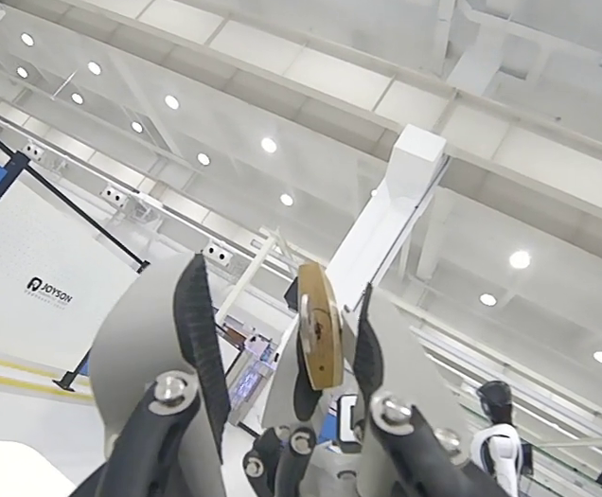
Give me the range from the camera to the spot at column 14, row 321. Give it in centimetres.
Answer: 275.6 cm
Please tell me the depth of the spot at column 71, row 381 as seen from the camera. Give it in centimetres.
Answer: 338.8 cm
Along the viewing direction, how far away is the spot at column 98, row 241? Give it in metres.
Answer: 3.102 m
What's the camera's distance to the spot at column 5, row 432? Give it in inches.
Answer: 81.3 in
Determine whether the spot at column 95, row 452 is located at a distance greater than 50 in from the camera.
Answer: yes
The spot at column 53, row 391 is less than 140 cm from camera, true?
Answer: no
